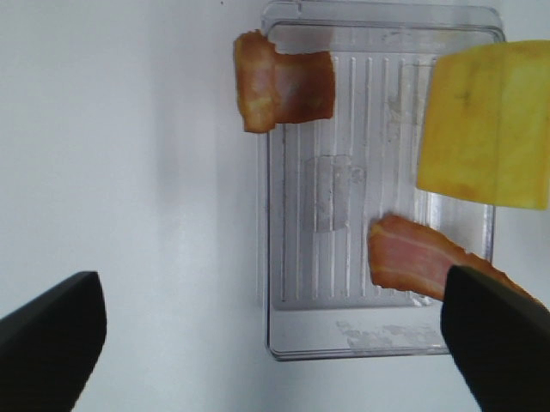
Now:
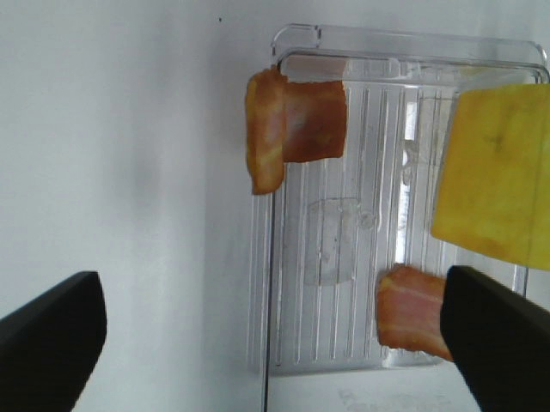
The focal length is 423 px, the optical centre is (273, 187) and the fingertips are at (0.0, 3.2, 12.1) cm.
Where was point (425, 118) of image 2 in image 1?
[406, 82]
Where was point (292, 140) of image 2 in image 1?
[287, 104]
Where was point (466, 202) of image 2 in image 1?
[442, 154]
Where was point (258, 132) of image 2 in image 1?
[246, 81]
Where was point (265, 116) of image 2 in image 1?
[251, 69]
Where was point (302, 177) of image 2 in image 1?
[298, 138]
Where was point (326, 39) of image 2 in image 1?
[306, 11]
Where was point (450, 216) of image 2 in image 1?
[430, 169]
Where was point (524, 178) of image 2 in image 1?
[488, 127]
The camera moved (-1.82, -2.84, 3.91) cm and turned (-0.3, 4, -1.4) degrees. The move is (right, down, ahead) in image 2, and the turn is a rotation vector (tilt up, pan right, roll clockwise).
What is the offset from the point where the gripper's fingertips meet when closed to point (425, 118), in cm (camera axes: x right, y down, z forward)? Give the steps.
Same point in image 1: (406, 82)
Lens distortion: small
With the camera's turn undone = (406, 82) rotated by (0.3, -4, 1.4) degrees = (377, 85)
Disparity in x = 377 - 425 = -48 px
Pixels from centre = 377 - 273 = 104 px
Depth = (focal length * move right - pixels from centre * move ahead) / disparity = (423 * (-1.82) - 104 * 3.91) / (-48) = (-769.86 - 406.64) / (-48) = -1176.5 / (-48) = 24.5 cm
Right of the camera = (x - centre x) * depth / focal length = (425 - 273) * 24.5 / 423 = 8.8 cm
Down from the camera = (y - centre y) * depth / focal length = (118 - 187) * 24.5 / 423 = -4.0 cm
From the fingertips = (right, down, depth) - fingertips = (8.8, -4.0, 24.5) - (0.0, 3.2, 12.1) = (8.8, -7.2, 12.4) cm
Between the fingers? no
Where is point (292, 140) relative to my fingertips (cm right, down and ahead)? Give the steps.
Same point in image 1: (287, 104)
Lens distortion: small
With the camera's turn undone = (287, 104) rotated by (0.3, -4, 1.4) degrees = (260, 102)
Disparity in y = 102 - 140 = -38 px
Pixels from centre = 102 - 187 = -85 px
Depth = (focal length * move down - pixels from centre * move ahead) / disparity = (423 * (-2.84) - (-85) * 3.91) / (-38) = (-1201.32 - (-332.35)) / (-38) = -868.97 / (-38) = 22.9 cm
Right of the camera = (x - centre x) * depth / focal length = (292 - 273) * 22.9 / 423 = 1.0 cm
Down from the camera = (y - centre y) * depth / focal length = (140 - 187) * 22.9 / 423 = -2.5 cm
From the fingertips = (right, down, depth) - fingertips = (1.0, -2.5, 22.9) - (0.0, 3.2, 12.1) = (1.0, -5.7, 10.8) cm
Between the fingers? no
